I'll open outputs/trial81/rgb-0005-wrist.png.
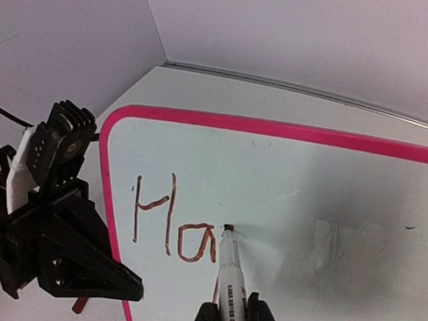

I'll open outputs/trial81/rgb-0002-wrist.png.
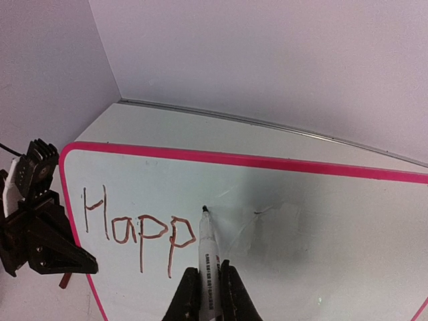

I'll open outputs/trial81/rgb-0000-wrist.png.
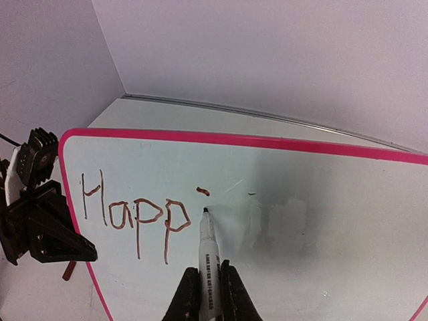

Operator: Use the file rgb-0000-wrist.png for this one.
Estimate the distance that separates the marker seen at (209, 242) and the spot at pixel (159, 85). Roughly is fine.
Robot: 68cm
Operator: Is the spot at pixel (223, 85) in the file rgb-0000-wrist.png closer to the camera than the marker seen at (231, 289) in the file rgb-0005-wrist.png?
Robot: nope
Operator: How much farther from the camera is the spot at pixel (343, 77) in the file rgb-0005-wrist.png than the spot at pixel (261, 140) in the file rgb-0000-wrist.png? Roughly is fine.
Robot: 40cm
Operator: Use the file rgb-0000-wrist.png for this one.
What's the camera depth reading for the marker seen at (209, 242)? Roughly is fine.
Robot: 11cm
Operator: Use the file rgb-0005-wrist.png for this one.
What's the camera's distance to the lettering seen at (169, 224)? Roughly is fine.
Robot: 16cm
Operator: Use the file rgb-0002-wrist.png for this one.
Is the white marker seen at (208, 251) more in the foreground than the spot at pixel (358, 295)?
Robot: yep
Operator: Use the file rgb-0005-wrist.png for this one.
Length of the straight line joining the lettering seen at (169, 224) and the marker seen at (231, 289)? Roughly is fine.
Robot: 8cm
